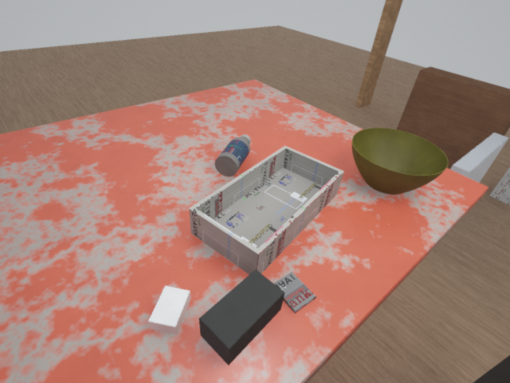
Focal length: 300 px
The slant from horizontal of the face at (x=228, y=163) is 89 degrees.
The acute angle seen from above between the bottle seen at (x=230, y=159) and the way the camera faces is 15 degrees.
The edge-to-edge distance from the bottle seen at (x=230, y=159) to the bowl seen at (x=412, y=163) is 23.1 cm.
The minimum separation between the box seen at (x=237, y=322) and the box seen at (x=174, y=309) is 3.0 cm.
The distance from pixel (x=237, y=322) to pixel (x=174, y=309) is 9.3 cm.
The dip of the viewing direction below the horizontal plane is 38 degrees.
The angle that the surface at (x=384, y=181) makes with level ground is 61 degrees.
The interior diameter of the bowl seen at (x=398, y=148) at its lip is 19.5 cm.
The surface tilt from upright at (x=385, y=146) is 30 degrees.
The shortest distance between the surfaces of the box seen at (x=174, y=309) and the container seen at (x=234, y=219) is 8.8 cm.
